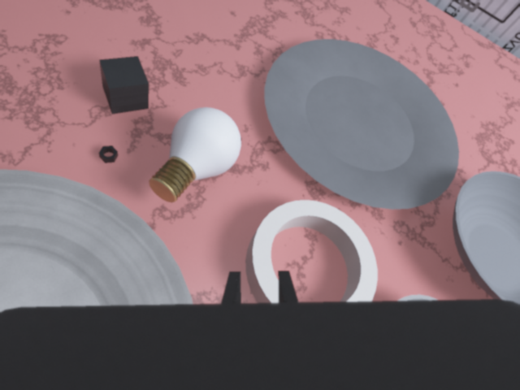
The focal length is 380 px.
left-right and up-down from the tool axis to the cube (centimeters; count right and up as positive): [-11.2, 11.7]
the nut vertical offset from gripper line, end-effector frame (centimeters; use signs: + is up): 6.2
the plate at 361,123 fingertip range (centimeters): 30.8
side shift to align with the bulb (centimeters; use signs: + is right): -4.7
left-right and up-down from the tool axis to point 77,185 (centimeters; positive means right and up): [-13.4, 3.4]
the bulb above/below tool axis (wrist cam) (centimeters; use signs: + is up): 6.0
